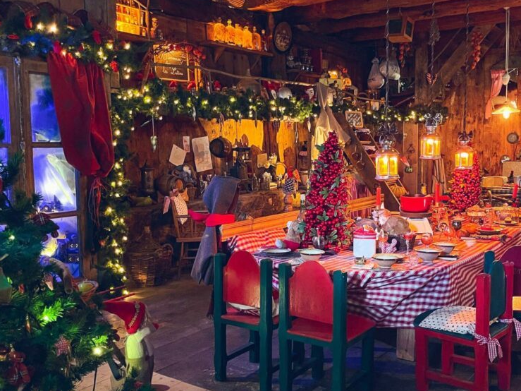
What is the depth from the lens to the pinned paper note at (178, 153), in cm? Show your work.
Opposite edges: (179, 146), (174, 165)
Real size parallel to the image plane: about 23.7 cm
Size in pixels = sqrt((179 - 174)^2 + (165 - 146)^2) = 20 px
Focal length: about 550 px
Depth = focal length * real size / size in pixels = 550 * 23.7 / 20 = 651.8 cm
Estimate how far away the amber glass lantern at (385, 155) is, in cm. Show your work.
Opposite edges: (385, 135), (386, 180)
Real size parallel to the image plane: about 32.6 cm
Size in pixels = sqrt((386 - 385)^2 + (180 - 135)^2) = 45 px
Depth = focal length * real size / size in pixels = 550 * 32.6 / 45 = 398.4 cm
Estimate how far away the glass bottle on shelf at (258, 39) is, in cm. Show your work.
Opposite edges: (256, 27), (257, 50)
Real size parallel to the image plane: about 31.6 cm
Size in pixels = sqrt((257 - 256)^2 + (50 - 27)^2) = 23 px
Depth = focal length * real size / size in pixels = 550 * 31.6 / 23 = 755.7 cm
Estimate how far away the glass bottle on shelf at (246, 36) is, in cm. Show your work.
Opposite edges: (247, 26), (247, 48)
Real size parallel to the image plane: about 29.9 cm
Size in pixels = 48 - 26 = 22 px
Depth = focal length * real size / size in pixels = 550 * 29.9 / 22 = 747.5 cm
